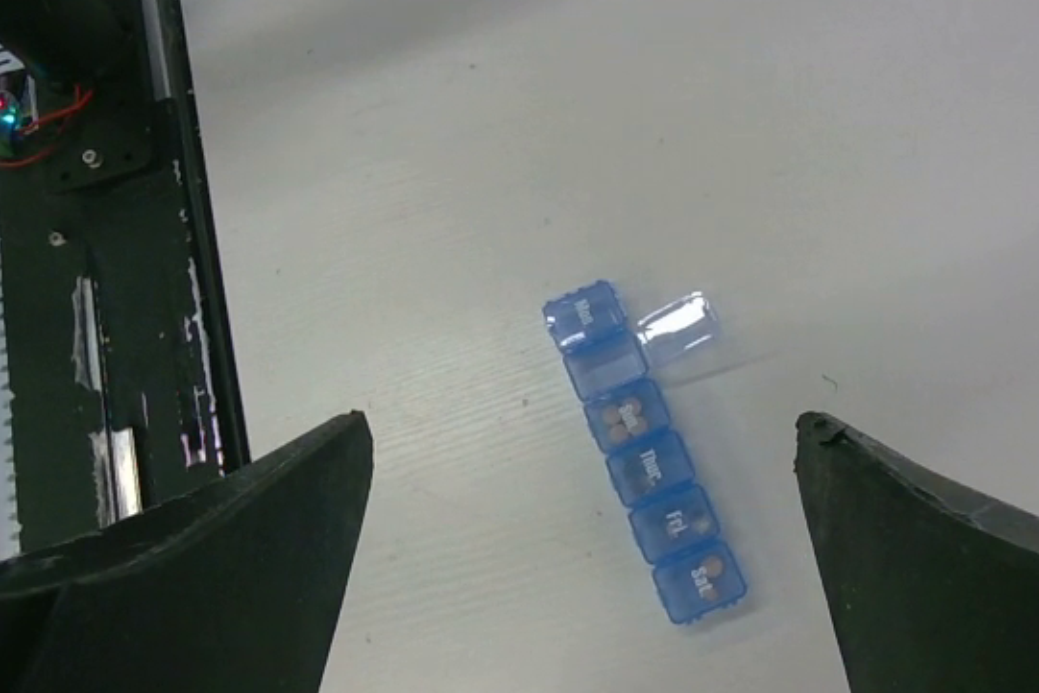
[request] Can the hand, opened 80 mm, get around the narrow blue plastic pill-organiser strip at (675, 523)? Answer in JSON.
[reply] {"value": true}
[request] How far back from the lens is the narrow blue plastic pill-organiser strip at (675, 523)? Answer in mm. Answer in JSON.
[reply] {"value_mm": 350}
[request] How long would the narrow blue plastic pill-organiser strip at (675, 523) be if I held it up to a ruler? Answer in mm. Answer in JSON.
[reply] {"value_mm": 168}
